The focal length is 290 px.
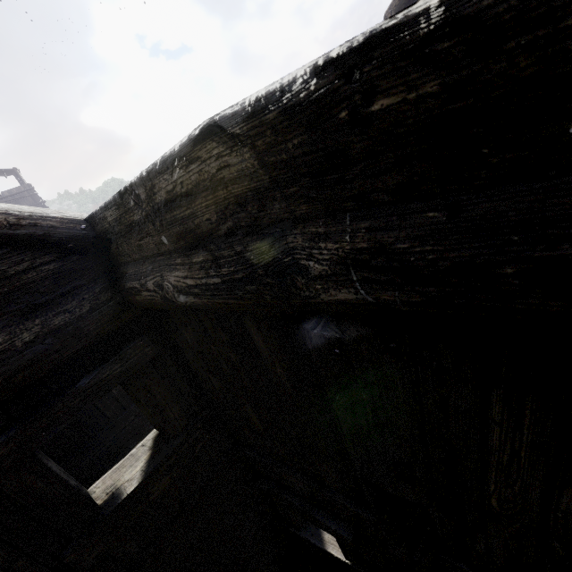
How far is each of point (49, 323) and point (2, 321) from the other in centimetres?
23

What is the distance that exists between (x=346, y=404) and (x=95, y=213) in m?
1.92

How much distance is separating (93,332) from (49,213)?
89 cm

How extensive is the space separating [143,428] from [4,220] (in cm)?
428

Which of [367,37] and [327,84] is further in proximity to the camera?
[327,84]

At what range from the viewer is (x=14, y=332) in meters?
1.80

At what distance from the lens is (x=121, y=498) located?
2.48m

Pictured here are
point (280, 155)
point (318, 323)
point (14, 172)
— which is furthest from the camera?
point (14, 172)

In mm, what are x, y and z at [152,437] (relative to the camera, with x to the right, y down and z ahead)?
(-1423, 1614, 3047)

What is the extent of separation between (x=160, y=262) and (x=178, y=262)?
0.23m

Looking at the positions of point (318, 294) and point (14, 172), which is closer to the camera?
point (318, 294)

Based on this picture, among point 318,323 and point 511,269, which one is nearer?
point 511,269

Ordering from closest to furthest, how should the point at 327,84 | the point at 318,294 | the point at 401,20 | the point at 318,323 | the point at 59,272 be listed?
the point at 401,20
the point at 327,84
the point at 318,294
the point at 318,323
the point at 59,272

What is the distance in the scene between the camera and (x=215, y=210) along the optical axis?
3.79 ft

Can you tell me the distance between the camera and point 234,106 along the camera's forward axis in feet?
2.83

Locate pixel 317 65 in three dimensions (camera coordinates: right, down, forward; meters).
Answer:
(0.08, -0.53, 0.69)

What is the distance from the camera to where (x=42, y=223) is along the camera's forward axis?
1.86 m

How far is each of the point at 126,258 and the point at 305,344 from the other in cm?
142

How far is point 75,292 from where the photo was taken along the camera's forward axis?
2.09 metres

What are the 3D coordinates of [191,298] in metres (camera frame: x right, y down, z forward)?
(-0.51, 0.07, 1.55)

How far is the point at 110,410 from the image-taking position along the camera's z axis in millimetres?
4527

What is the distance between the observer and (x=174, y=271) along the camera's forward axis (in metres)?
1.55

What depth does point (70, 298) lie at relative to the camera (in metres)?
2.06
